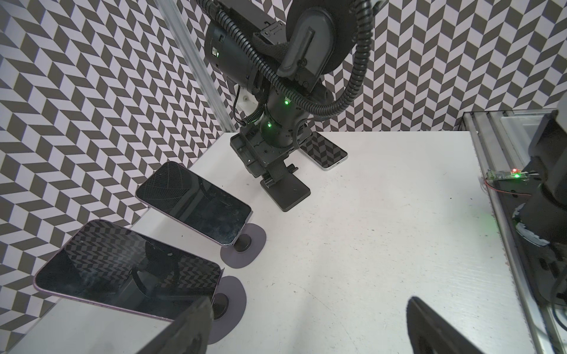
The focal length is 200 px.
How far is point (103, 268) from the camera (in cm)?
19.6
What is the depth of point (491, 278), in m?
0.248
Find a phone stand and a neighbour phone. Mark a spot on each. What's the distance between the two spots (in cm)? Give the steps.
Phone stand: at (229, 299), depth ~ 30.0 cm
Neighbour phone: at (327, 155), depth ~ 46.1 cm
Gap in the image plane ~ 28.7 cm
Depth gap = 46.1 - 30.0 = 16.1 cm
Straight-line distance = sqrt(gap in the image plane**2 + depth gap**2) = sqrt(28.7**2 + 16.1**2) = 32.9 cm
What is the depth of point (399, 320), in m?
0.240
